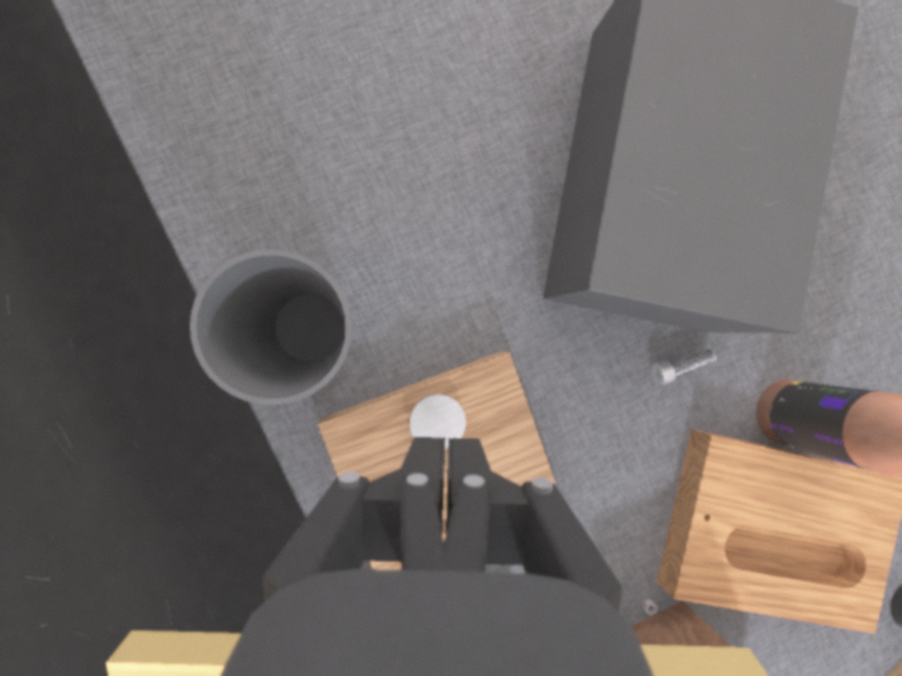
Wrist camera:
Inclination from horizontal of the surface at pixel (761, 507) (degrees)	0 deg
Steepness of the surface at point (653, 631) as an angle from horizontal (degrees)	90 deg
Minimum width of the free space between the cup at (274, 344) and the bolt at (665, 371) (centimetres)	24.5 cm
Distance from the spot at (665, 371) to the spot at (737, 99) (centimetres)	19.4 cm
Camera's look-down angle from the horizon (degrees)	83 deg
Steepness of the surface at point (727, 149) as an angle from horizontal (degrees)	0 deg
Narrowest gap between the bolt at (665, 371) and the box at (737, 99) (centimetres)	1.4 cm
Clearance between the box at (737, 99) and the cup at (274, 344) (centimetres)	14.5 cm
